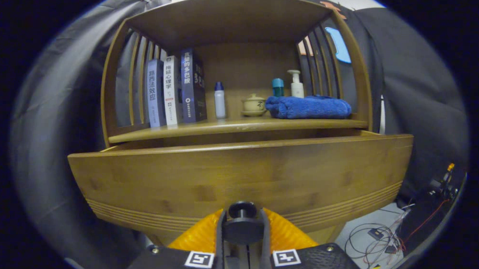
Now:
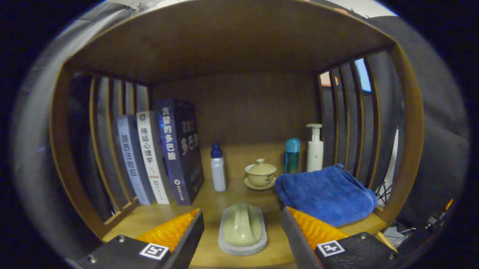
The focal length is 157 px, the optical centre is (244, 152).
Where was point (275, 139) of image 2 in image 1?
[264, 85]
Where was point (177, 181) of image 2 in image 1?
[188, 99]
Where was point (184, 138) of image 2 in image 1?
[197, 74]
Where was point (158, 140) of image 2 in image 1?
[177, 75]
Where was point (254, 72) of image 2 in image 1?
[248, 41]
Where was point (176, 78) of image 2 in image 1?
[190, 44]
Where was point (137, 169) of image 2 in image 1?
[156, 94]
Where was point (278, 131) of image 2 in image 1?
[268, 81]
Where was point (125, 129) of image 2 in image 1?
[154, 67]
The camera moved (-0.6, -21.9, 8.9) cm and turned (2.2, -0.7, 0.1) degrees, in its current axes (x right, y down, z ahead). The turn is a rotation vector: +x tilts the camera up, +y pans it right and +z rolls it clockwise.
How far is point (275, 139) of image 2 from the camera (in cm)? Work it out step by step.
Match in image 1: (264, 85)
Lens distortion: too large to triangulate
Estimated depth ≈ 46.3 cm
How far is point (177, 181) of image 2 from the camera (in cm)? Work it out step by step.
Match in image 1: (188, 99)
Lens distortion: too large to triangulate
Estimated depth ≈ 31.0 cm
